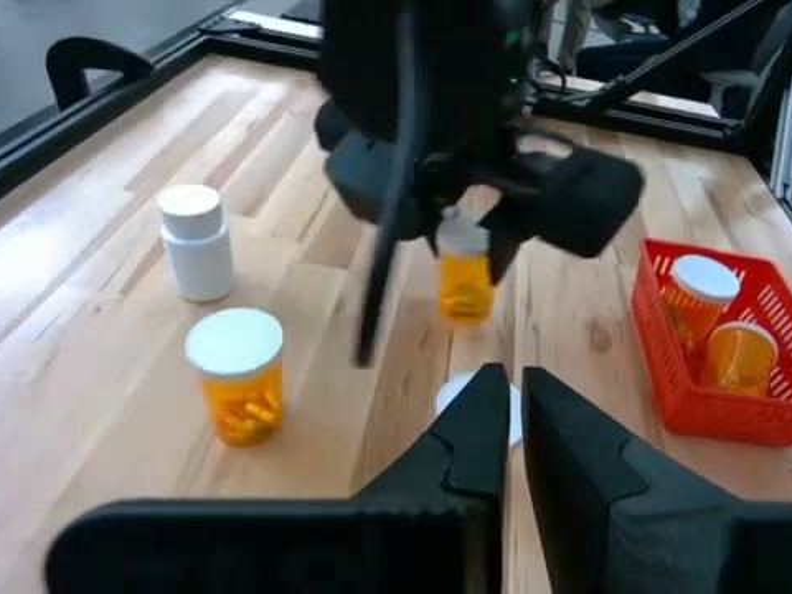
Prompt: The whitish bottle — real length?
1: 51 mm 2: 78 mm
Response: 2

